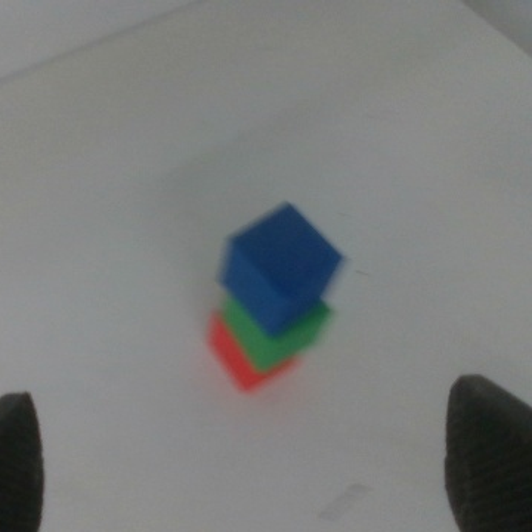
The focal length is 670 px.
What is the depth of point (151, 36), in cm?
69.7
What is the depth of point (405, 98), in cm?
69.4
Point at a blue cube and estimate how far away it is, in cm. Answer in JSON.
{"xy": [282, 260], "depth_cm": 38.5}
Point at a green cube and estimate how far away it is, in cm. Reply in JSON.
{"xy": [271, 349], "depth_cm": 43.0}
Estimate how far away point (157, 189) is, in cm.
59.2
